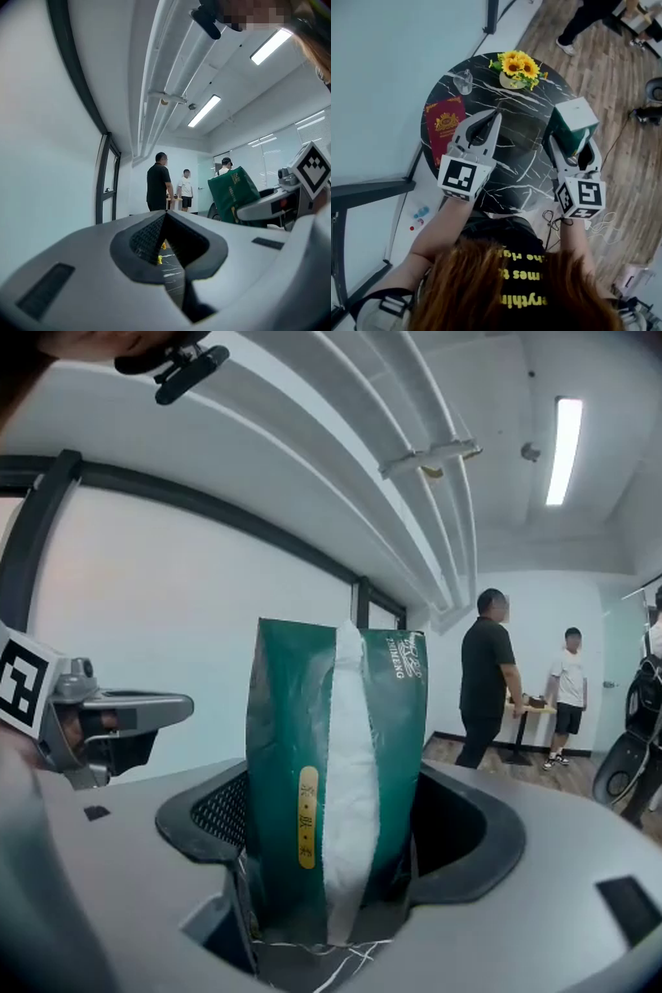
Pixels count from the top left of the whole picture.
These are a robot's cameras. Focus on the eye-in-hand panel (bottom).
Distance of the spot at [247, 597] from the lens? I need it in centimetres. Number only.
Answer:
78.5
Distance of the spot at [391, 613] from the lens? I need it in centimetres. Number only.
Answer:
188.7
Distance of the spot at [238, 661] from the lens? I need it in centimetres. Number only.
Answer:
77.3
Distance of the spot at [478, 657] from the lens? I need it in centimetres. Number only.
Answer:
115.8
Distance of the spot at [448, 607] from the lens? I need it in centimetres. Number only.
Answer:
247.1
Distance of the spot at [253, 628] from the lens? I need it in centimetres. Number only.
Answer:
82.1
